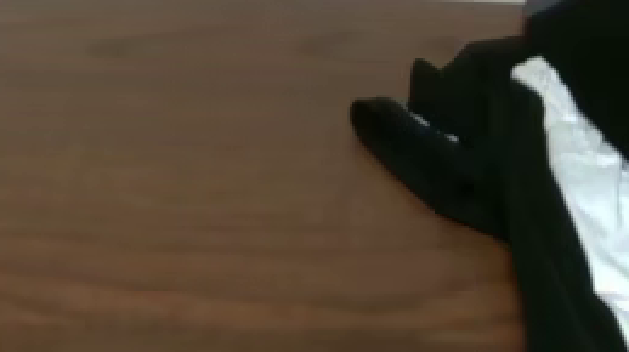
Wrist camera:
What's the distance to the spot at <329, 180> from the camera position, in m?

Roughly 0.415 m

Identify the one closer to the camera: the spot at <219, 200> or the spot at <547, 30>.

The spot at <219, 200>

From where the camera stands, is the spot at <176, 30> or the spot at <207, 173> closer?

The spot at <207, 173>

Tell me the distance from the viewpoint to the spot at <321, 214>. [m]

Roughly 0.392 m

Say the depth of the spot at <382, 268>. [m]

Roughly 0.363 m

